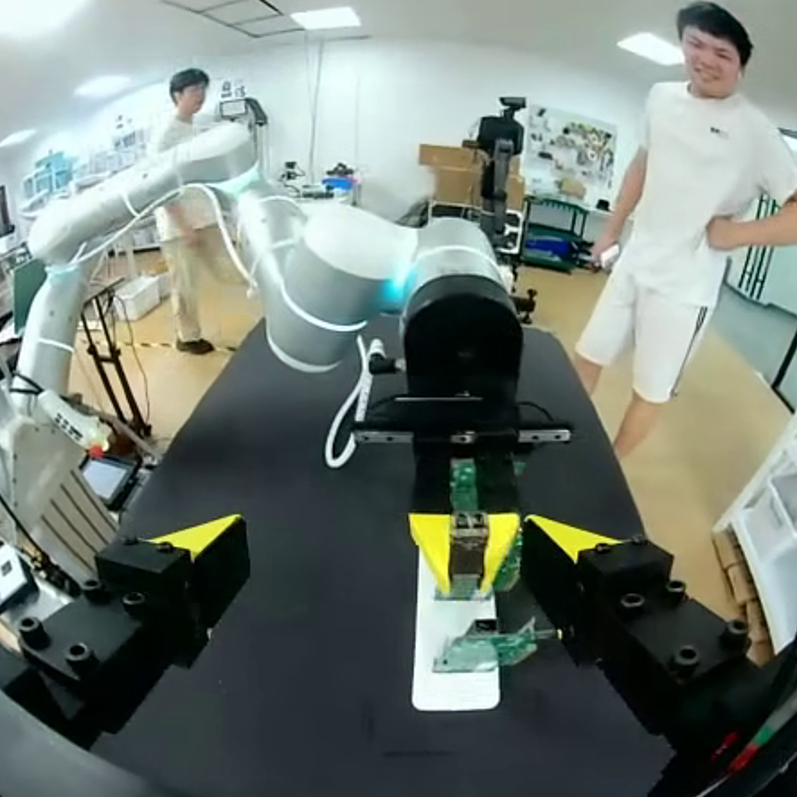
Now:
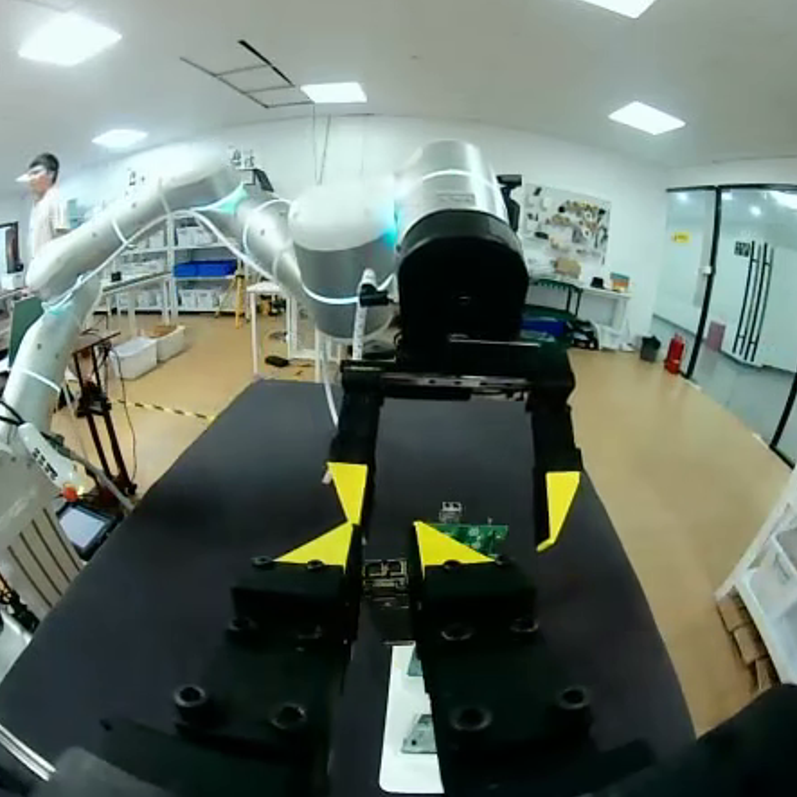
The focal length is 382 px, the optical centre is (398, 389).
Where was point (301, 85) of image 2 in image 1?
[291, 13]
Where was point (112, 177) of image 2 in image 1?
[96, 123]
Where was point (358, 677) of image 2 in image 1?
[388, 604]
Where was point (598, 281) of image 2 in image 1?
[603, 203]
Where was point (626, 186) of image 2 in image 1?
[634, 112]
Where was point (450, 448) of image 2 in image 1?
hidden
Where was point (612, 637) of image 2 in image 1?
hidden
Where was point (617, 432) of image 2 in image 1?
[621, 357]
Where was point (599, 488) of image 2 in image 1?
[603, 412]
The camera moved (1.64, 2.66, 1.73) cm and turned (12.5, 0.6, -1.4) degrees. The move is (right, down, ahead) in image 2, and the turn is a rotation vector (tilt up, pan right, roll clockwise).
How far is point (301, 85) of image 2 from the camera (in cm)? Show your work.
In image 1: (291, 13)
Lens distortion: too large to triangulate
Depth by eye ≈ 280.3 cm
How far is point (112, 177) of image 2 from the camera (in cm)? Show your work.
In image 1: (96, 123)
Lens distortion: too large to triangulate
Depth by eye ≈ 375.2 cm
